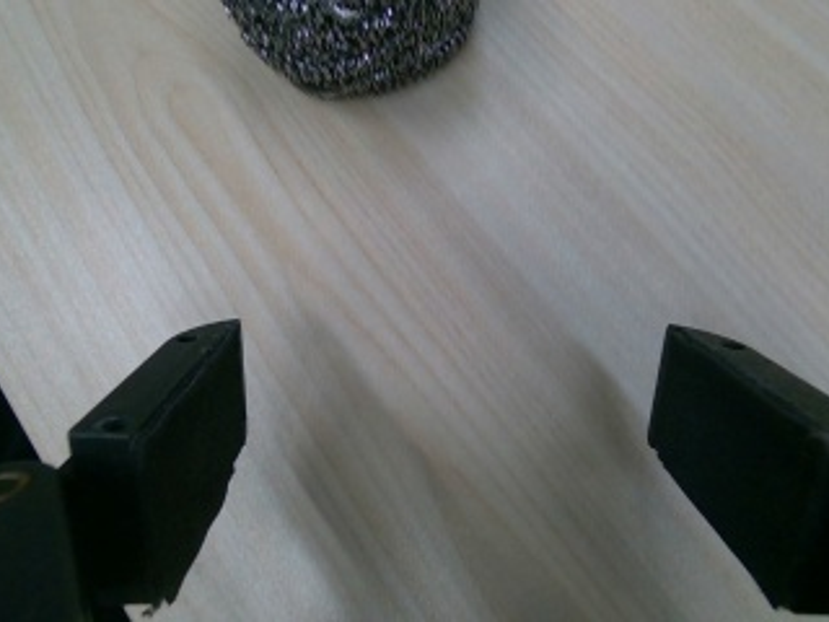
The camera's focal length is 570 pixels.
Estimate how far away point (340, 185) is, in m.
0.131
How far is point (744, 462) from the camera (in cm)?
7.2
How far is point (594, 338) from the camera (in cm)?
12.0
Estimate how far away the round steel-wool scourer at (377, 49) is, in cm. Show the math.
Real span ≈ 4.7 cm
Opposite edges: (252, 49), (459, 49)
Apparent span = 459 − 252 = 207 px
Distance = focal length × real span ÷ apparent span = 570 × 4.7 ÷ 207 = 12.9 cm
